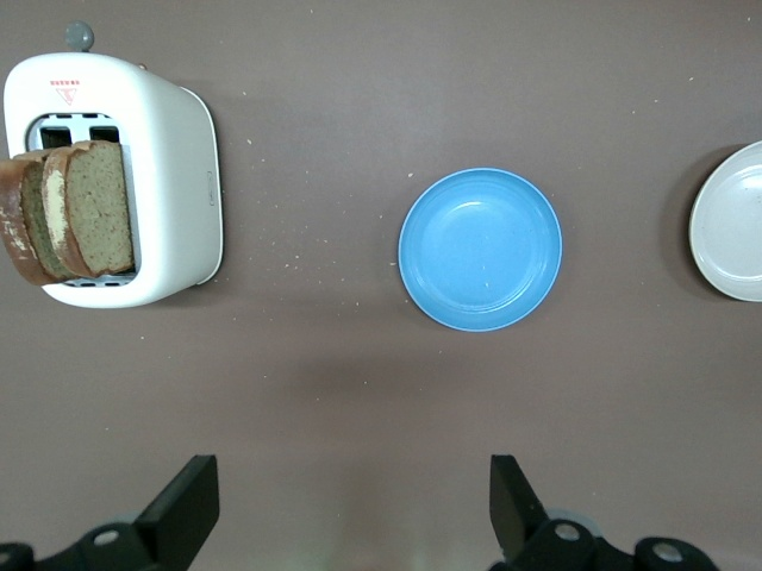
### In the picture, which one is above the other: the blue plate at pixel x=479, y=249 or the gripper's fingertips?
The blue plate at pixel x=479, y=249 appears above the gripper's fingertips in the picture.

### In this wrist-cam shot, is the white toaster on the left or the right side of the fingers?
Hmm, left.

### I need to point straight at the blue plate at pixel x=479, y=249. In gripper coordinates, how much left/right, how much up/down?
The sideways and vertical offset from the gripper's axis to the blue plate at pixel x=479, y=249 is 12.6 cm to the right and 7.7 cm up.

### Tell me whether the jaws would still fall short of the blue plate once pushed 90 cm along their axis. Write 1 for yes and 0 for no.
0

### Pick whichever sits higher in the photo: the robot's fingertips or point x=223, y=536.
The robot's fingertips are higher in the photo.

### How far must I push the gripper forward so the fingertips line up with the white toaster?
27.7 cm from the fingertips.

